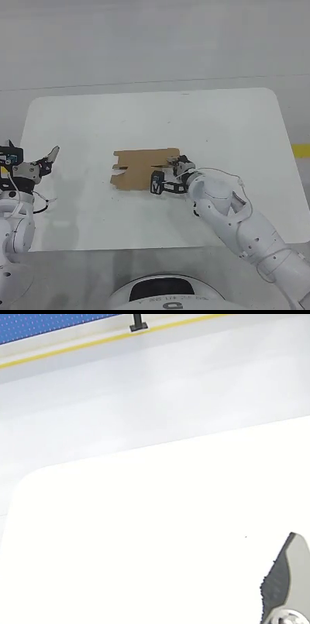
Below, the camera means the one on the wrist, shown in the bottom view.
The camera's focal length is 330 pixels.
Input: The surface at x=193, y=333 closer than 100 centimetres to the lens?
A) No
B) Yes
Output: A) No
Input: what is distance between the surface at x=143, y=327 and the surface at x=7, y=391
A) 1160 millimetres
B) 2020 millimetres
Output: A) 1160 millimetres
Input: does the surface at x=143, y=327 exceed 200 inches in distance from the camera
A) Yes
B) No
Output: B) No
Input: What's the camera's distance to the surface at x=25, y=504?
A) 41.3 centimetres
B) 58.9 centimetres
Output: A) 41.3 centimetres
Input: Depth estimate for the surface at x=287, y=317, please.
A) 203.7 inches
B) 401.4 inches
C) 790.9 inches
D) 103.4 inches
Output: D) 103.4 inches
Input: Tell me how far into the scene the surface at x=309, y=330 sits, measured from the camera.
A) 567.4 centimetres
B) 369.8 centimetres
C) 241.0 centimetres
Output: C) 241.0 centimetres
